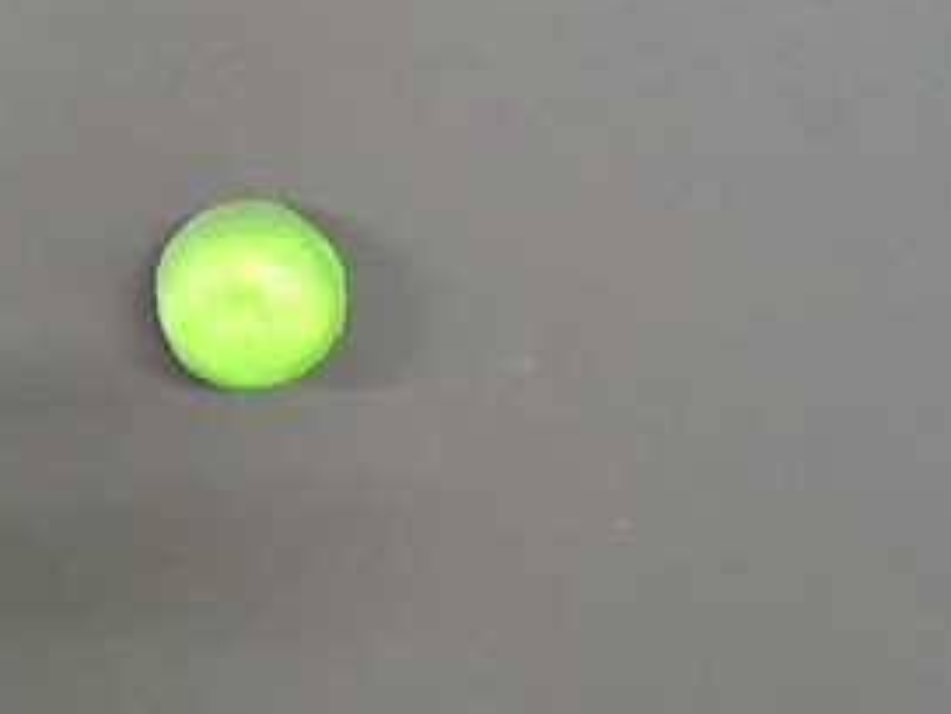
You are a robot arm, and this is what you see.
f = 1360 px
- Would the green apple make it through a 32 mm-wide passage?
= no
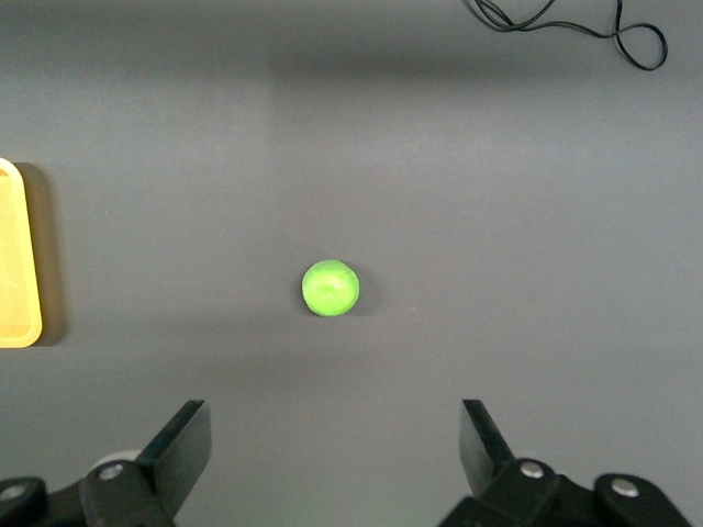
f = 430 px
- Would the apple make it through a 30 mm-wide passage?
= no
